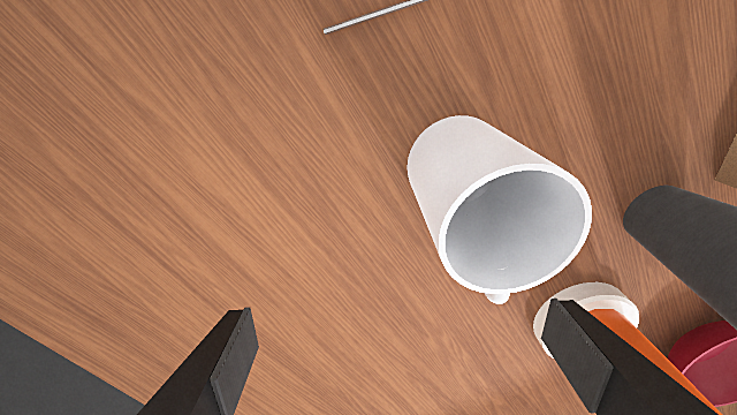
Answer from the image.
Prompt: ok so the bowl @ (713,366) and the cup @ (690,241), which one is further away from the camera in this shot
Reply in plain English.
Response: For the bowl @ (713,366) versus the cup @ (690,241), the deeper object is the bowl.

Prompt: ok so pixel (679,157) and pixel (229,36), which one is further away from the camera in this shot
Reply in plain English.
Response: For pixel (679,157) versus pixel (229,36), the deeper object is pixel (679,157).

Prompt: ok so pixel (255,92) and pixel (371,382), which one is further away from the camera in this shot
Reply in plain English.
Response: For pixel (255,92) versus pixel (371,382), the deeper object is pixel (371,382).

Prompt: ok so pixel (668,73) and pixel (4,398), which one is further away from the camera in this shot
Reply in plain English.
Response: For pixel (668,73) versus pixel (4,398), the deeper object is pixel (4,398).

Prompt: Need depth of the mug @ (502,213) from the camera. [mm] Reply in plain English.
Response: In camera coordinates, the mug @ (502,213) has a depth of 217 mm.

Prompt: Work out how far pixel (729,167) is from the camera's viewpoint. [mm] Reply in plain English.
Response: The z-distance from the camera to pixel (729,167) is 243 mm.

